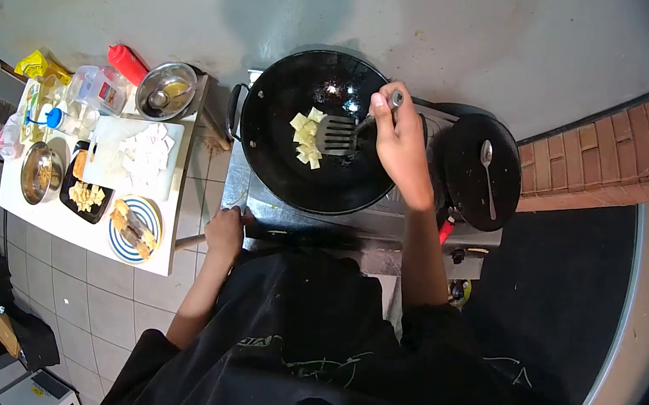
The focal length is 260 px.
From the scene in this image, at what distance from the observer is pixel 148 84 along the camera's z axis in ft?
1.898

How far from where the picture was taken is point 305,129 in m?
0.521

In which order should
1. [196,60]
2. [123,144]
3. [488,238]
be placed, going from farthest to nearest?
1. [488,238]
2. [196,60]
3. [123,144]

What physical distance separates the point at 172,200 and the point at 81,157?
365 millimetres

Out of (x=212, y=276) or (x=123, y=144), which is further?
(x=123, y=144)

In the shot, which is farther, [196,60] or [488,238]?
[488,238]

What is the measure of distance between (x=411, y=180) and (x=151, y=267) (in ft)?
2.190

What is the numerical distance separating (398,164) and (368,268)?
450 millimetres

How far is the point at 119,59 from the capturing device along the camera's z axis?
17.90 inches

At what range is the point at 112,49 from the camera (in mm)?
419

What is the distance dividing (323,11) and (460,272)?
0.814m

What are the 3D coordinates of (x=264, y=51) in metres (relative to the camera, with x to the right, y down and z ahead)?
(-0.134, -0.353, 0.533)

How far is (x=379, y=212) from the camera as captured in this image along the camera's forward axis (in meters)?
0.566

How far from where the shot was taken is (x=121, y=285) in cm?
113.7

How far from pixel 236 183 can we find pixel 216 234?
0.224 metres

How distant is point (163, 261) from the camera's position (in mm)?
604

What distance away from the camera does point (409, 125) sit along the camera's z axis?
284mm

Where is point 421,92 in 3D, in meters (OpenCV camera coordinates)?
(0.263, -0.285, 0.620)

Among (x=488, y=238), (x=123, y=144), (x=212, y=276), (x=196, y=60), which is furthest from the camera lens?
(x=488, y=238)

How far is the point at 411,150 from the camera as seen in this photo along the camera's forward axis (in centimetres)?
28.7

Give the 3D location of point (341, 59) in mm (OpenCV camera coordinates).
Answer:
(40, -282, 470)

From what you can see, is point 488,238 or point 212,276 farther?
point 488,238

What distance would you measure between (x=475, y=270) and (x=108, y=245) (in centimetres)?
115.1
